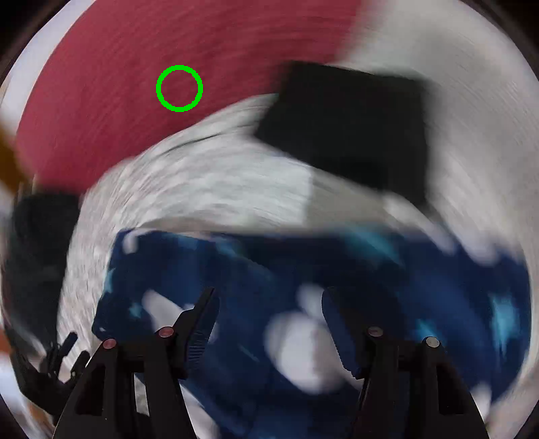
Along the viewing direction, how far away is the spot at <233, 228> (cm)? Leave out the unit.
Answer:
27.6
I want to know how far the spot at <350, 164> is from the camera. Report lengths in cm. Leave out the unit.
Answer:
23.3
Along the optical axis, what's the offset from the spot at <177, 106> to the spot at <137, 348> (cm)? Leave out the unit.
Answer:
-27.6
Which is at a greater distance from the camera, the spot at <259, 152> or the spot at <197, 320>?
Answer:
spot at <259, 152>
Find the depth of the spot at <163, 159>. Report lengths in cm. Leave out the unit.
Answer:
37.0
